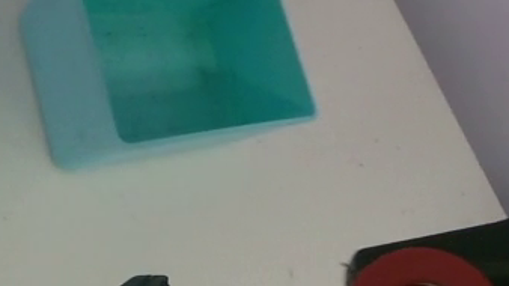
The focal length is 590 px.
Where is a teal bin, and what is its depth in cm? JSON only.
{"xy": [157, 50], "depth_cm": 38.3}
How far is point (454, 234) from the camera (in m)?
0.118
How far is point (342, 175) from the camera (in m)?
0.490
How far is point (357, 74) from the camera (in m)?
0.558
